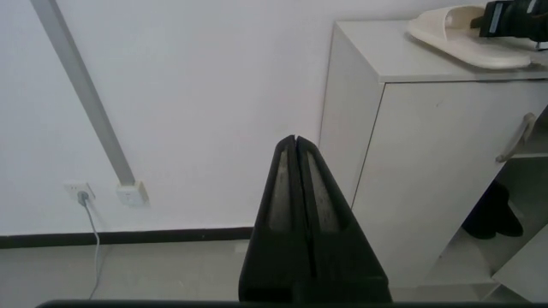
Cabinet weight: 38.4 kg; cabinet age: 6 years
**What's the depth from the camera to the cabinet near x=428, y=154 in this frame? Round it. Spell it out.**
forty-two centimetres

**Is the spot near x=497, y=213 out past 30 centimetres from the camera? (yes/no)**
yes

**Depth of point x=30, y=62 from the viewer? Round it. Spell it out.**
fifty-nine centimetres

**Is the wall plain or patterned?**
Plain white

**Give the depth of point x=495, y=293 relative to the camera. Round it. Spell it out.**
eighty-eight centimetres

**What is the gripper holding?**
The gripper isn't holding anything.

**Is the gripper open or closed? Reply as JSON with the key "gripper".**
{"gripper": "closed"}

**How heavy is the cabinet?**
38.4 kg

